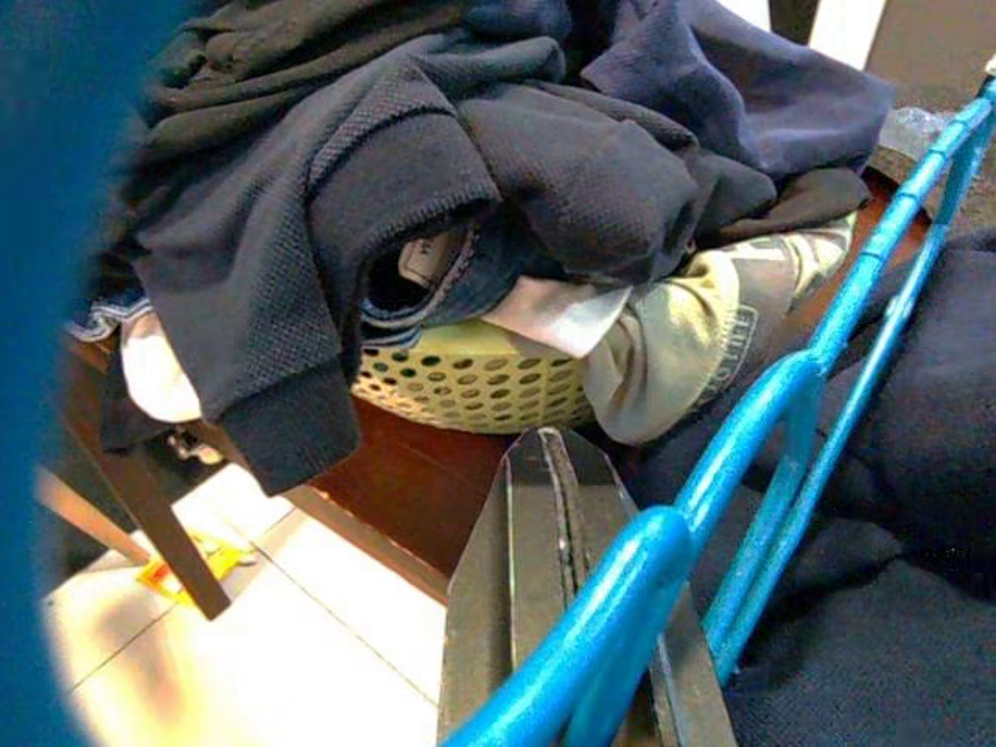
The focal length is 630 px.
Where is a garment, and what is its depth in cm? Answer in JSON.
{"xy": [690, 333], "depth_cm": 18.7}
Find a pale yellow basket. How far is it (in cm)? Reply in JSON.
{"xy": [472, 377], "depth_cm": 22.7}
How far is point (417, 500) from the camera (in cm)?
26.6
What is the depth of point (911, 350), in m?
0.185
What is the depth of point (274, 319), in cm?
12.3
